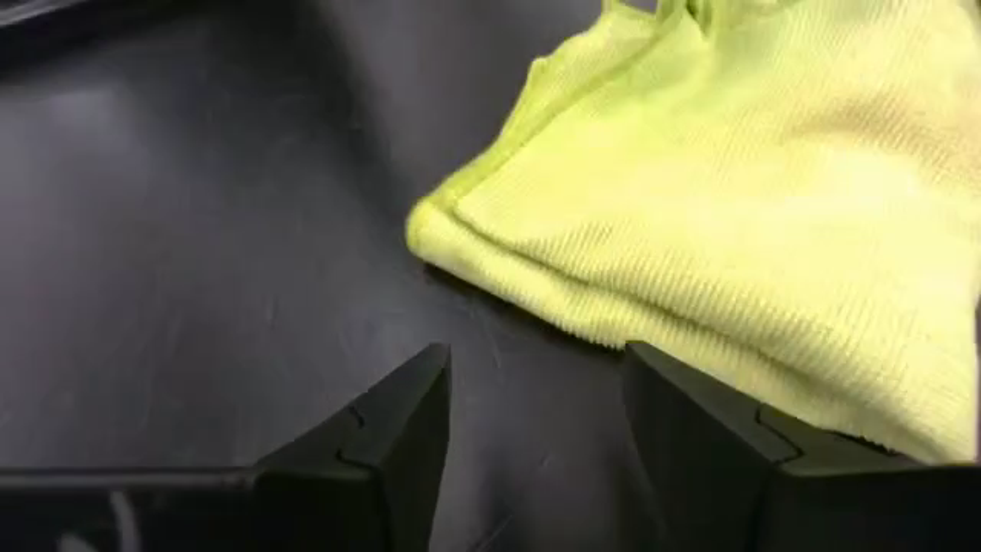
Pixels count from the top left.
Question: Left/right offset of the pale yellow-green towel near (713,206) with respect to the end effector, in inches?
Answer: Probably 1.8 inches to the right.

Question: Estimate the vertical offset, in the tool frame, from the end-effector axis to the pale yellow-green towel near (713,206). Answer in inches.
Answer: Move 1.2 inches up.

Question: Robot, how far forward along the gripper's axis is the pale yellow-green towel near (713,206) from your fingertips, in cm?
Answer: 2.9 centimetres forward.

